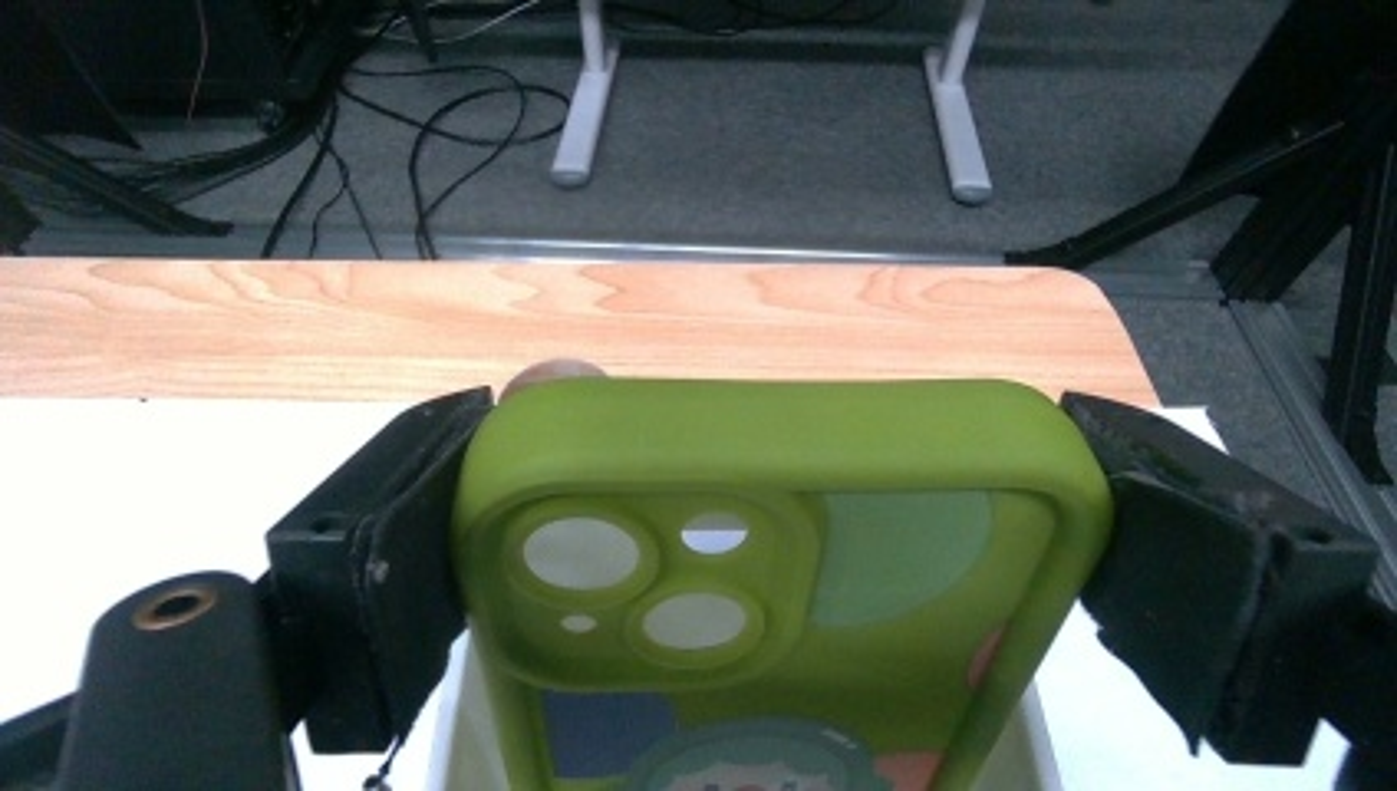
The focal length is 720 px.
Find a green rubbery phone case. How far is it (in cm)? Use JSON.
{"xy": [772, 561], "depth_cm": 7.8}
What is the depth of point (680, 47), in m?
1.65
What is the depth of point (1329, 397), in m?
1.01
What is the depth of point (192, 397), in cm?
29.2
